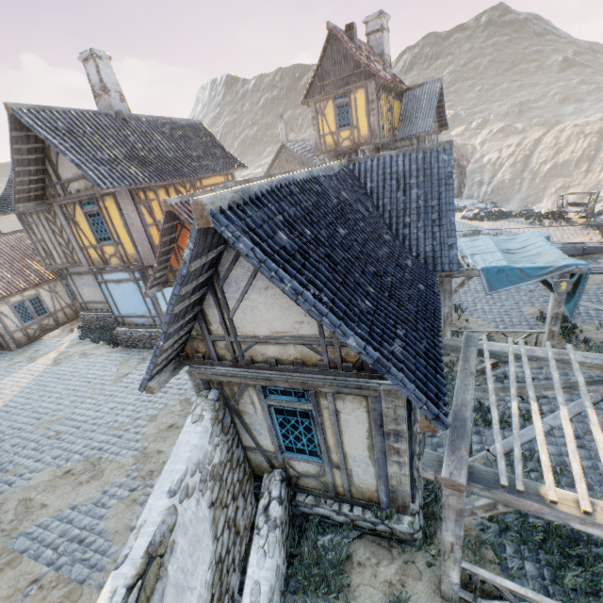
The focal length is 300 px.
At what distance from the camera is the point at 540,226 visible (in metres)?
20.1

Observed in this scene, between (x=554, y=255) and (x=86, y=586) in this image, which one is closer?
(x=86, y=586)

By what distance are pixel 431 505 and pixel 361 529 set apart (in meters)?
1.45

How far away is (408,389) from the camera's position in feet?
11.9

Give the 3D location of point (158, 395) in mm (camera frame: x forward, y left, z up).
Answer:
(10977, 5197, -3413)

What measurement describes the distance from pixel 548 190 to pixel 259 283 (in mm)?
63814

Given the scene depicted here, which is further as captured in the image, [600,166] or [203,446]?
[600,166]

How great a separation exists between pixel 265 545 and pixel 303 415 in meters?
2.22

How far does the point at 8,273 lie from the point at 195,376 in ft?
63.2

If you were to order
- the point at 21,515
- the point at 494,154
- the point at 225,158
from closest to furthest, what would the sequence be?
the point at 21,515 < the point at 225,158 < the point at 494,154

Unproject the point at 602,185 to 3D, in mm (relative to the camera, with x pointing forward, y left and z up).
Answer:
(45125, -45054, 17415)

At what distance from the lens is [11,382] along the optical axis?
13.8m

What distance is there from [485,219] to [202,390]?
1002 inches

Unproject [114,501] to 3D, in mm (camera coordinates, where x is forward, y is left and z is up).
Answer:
(7410, 4597, -4921)

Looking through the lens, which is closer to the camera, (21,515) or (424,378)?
(424,378)

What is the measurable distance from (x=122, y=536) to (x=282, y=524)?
3850 mm

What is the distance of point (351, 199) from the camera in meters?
7.57

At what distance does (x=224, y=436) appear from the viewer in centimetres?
561

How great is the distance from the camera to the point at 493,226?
22172 mm

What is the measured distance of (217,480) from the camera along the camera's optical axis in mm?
5152

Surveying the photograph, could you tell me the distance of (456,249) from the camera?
7.93 meters

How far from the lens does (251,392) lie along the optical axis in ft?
18.1

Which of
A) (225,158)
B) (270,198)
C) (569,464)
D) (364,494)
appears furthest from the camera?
(225,158)
